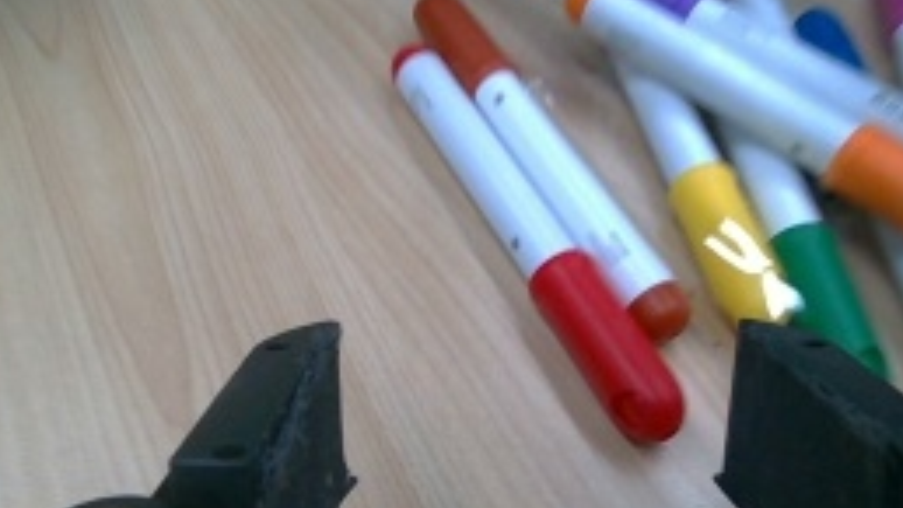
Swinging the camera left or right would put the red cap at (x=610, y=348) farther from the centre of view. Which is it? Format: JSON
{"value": "left"}

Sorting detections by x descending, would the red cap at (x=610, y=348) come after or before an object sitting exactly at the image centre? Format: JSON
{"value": "before"}

